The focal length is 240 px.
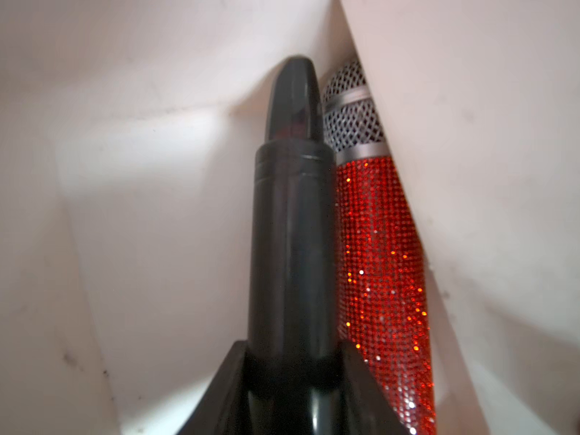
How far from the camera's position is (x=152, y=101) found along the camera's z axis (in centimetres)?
10.2

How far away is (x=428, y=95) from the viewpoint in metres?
0.061

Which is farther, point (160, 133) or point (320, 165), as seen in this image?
point (160, 133)

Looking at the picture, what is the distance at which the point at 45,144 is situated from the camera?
98 millimetres

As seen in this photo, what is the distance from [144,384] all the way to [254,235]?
0.083 metres

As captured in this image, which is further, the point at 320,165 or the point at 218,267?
the point at 218,267

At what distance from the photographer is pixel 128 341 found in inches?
4.17

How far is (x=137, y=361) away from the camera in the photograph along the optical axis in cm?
10.6

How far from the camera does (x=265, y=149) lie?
8.5 centimetres

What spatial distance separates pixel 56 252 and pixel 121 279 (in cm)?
2.5

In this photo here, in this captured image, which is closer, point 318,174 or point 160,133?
point 318,174

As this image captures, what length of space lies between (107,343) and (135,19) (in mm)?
112

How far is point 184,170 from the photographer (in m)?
0.113

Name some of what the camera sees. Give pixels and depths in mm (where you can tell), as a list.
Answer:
- red microphone [380,245]: 93 mm
- black microphone [291,245]

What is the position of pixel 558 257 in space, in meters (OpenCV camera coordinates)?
(0.053, 0.007, 0.048)

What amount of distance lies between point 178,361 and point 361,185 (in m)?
0.108

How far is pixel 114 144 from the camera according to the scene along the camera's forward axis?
10.5cm

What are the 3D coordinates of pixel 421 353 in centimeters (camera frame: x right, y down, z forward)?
(5.2, 5.0, 9.7)
